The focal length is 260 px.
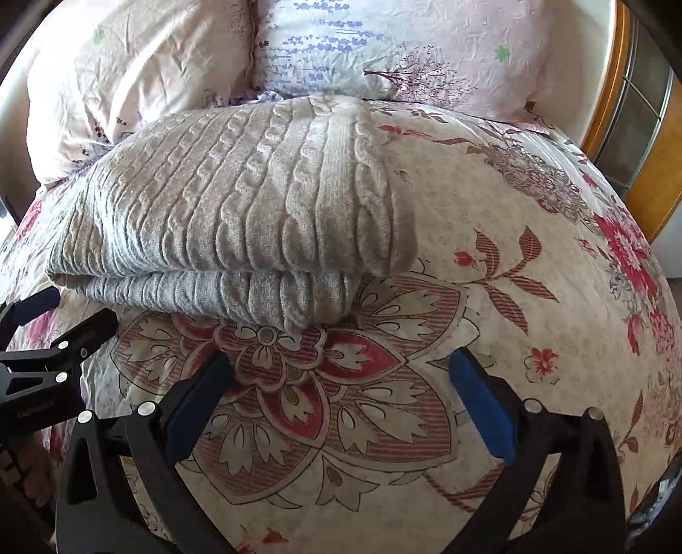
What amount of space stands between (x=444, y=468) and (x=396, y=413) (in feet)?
0.108

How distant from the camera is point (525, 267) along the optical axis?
0.441ft

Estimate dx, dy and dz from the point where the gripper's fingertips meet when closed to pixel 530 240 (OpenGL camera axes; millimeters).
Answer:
(131, 64, -19)

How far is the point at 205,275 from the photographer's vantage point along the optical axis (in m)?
0.103

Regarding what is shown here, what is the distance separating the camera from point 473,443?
0.279ft

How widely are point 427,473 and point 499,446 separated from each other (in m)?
0.036

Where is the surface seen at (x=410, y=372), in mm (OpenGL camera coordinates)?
(30, -40, -106)

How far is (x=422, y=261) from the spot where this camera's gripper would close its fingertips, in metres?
0.064

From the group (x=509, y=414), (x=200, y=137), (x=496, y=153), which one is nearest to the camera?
(x=509, y=414)

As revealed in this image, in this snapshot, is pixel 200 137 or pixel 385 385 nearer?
pixel 385 385

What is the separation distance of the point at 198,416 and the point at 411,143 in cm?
25.4

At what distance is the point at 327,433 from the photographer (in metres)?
0.092

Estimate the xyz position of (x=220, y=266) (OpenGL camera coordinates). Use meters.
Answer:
(-0.046, 0.005, -0.093)

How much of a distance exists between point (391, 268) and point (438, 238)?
2.72 inches

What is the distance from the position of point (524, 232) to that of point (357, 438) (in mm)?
169

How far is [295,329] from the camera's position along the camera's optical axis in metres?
0.109

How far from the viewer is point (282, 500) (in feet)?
0.246

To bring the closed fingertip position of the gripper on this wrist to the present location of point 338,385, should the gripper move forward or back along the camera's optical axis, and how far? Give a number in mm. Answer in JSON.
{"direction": "back", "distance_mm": 25}

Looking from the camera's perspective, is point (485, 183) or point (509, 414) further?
point (485, 183)

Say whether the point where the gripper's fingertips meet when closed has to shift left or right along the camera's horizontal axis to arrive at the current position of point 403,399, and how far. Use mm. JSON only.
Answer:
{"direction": "right", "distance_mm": 25}

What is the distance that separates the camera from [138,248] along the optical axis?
0.090 metres

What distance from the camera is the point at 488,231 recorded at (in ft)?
0.496

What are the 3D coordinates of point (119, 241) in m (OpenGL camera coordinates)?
(-0.105, 0.019, -0.091)

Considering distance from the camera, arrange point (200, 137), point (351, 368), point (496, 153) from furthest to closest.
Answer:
point (496, 153)
point (200, 137)
point (351, 368)

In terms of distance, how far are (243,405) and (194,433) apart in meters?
0.031

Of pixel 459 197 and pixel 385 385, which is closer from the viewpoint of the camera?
pixel 385 385

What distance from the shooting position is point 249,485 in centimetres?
7.8
